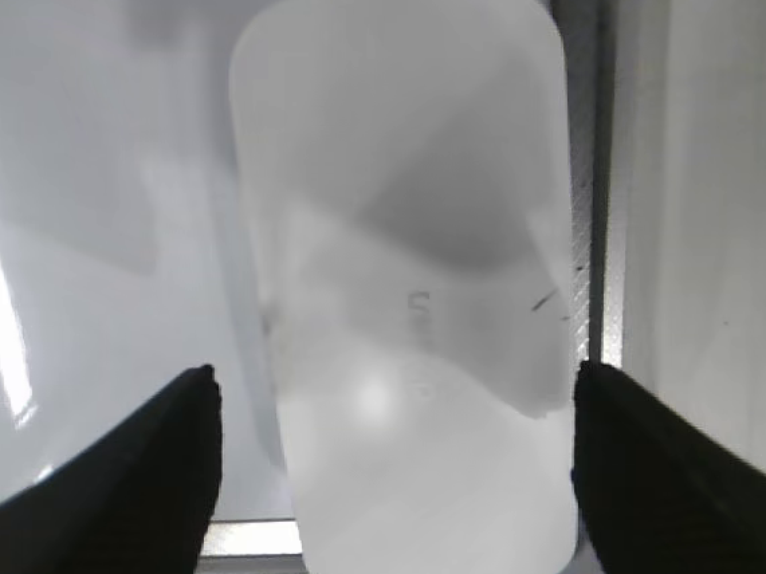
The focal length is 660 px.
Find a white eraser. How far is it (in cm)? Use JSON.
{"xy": [404, 280], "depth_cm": 12.5}
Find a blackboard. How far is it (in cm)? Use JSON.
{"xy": [89, 240], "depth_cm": 15.8}
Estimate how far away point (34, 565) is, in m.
0.064
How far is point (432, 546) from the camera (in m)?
0.145
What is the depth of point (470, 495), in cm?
13.9
